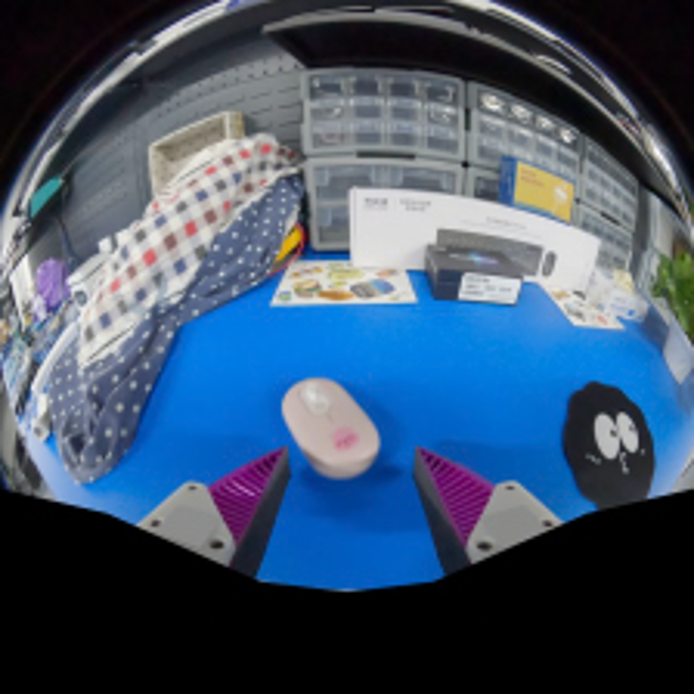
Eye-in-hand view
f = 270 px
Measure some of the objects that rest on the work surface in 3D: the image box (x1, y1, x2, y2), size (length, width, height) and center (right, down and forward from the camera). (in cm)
- pink computer mouse: [282, 378, 381, 480], [9.6, 5.6, 3.3], [-1.5, 6.7, 21.5] cm

